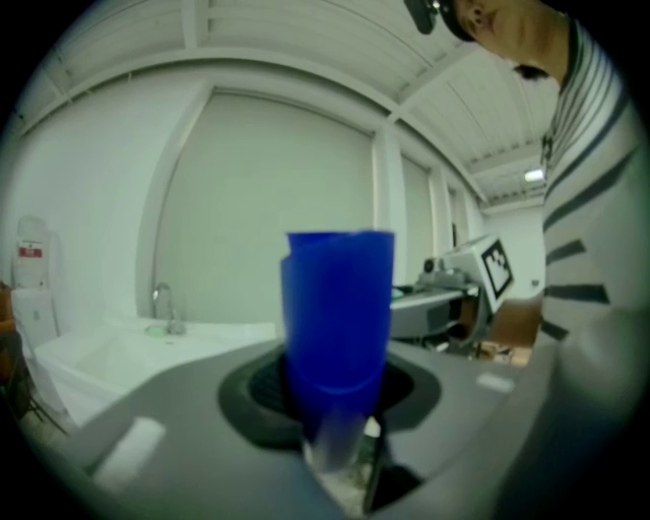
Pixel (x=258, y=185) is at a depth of eighty-eight centimetres.
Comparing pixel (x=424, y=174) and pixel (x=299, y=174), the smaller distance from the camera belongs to pixel (x=299, y=174).
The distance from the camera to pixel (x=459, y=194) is one hundred eighty-five centimetres.
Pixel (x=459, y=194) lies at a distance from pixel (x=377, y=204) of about one hundred eighty-six centimetres.
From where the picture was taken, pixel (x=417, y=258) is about one hundred fifty centimetres away.
